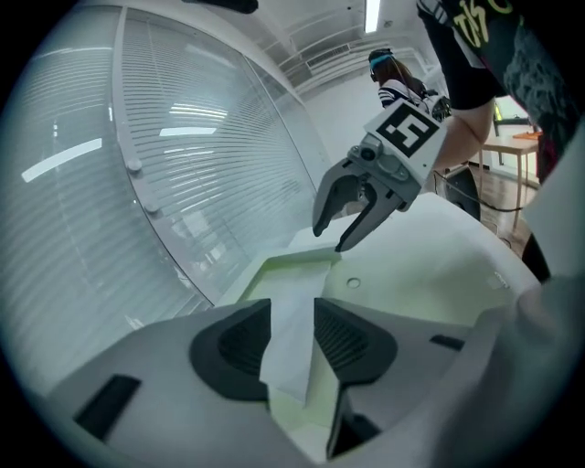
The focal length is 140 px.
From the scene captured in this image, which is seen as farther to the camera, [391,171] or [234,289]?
[234,289]

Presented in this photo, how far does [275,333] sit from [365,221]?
0.709 ft

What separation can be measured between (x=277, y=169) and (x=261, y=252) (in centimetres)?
48.1

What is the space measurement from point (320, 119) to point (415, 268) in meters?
3.113

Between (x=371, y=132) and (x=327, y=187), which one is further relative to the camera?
(x=327, y=187)

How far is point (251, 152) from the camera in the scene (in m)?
0.522

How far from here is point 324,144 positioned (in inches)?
97.08

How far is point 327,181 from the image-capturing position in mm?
177

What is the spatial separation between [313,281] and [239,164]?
18.14 inches

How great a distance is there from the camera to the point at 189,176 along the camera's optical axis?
0.285m

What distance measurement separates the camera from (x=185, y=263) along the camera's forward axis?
23.2cm

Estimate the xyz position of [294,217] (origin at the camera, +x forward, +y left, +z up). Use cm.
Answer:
(70.4, -0.2, 8.3)

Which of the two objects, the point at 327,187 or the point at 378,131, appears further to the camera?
the point at 327,187

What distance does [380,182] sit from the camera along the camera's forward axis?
5.71 inches

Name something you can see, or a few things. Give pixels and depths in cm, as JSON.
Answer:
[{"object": "small round stud", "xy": [354, 282], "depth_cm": 23.7}]

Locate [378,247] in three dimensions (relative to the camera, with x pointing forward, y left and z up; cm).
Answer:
(28.6, -19.3, -3.2)

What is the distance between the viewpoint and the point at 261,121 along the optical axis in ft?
2.147

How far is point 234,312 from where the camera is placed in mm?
68
